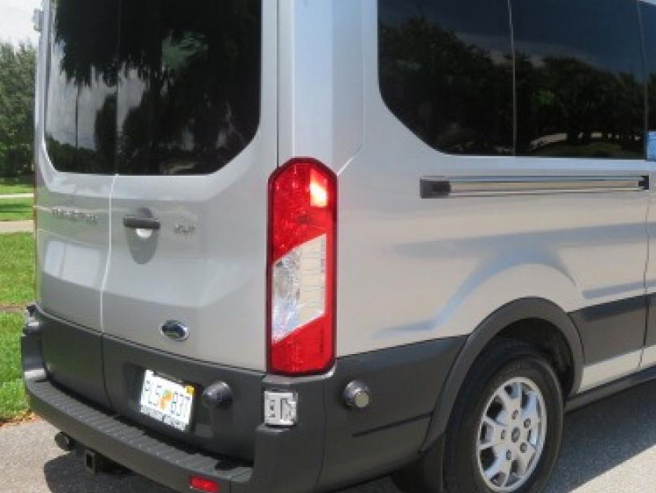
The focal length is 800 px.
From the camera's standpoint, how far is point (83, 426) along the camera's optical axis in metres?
3.18

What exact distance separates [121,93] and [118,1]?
35 cm

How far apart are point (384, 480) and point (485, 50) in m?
2.01

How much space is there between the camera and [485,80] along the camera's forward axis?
9.82ft

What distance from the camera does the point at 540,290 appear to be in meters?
3.24

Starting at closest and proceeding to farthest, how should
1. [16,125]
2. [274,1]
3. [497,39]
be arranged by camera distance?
1. [274,1]
2. [497,39]
3. [16,125]

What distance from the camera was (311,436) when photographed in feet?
8.35

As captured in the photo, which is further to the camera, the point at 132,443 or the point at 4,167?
the point at 4,167

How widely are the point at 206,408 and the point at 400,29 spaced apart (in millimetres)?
1434

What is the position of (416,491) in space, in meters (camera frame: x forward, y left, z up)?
(3.10, -0.34, -0.94)

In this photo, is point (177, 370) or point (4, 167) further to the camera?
point (4, 167)

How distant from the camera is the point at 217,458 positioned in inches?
108

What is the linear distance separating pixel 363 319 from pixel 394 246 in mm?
265

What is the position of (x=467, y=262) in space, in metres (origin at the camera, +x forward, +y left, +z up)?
(2.94, -0.52, -0.06)

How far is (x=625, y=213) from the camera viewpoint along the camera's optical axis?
3.66 m

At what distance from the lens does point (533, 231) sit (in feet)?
10.5

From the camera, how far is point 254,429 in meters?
2.59

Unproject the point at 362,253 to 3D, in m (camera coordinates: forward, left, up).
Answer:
(2.60, -0.11, -0.02)

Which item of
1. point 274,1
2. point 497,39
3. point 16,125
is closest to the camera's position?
point 274,1

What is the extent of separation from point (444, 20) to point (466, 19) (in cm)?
13

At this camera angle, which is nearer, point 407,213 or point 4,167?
point 407,213

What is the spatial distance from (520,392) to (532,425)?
0.57ft

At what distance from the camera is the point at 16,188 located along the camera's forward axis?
39446 mm
